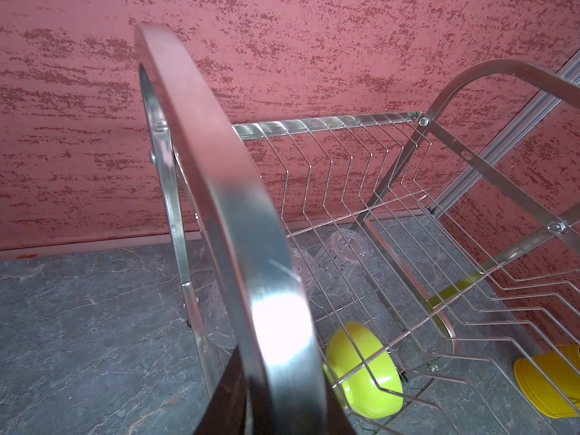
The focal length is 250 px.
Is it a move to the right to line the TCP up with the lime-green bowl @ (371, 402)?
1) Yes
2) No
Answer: 1)
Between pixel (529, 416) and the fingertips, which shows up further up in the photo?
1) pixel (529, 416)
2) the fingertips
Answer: 2)
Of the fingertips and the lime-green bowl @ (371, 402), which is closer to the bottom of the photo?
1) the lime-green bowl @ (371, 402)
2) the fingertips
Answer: 1)
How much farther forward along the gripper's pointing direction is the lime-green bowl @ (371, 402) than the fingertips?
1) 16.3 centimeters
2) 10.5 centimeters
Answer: 2)
